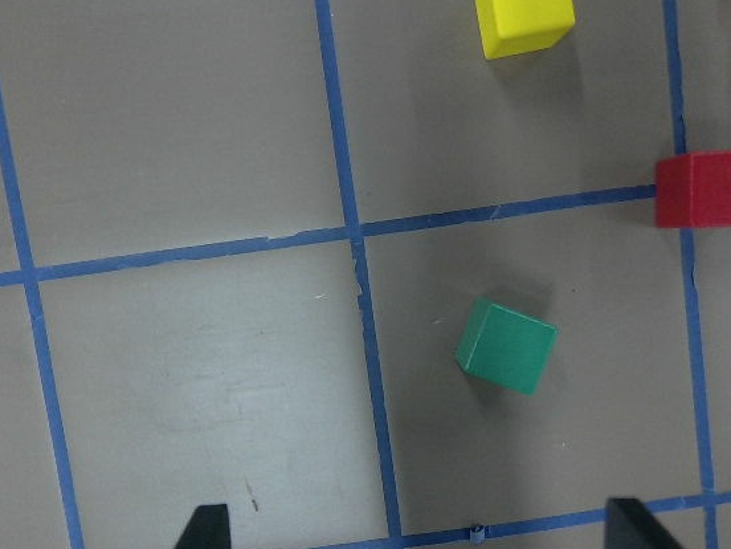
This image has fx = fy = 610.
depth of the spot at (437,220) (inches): 18
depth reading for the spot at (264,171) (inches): 17
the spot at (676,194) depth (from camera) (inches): 16
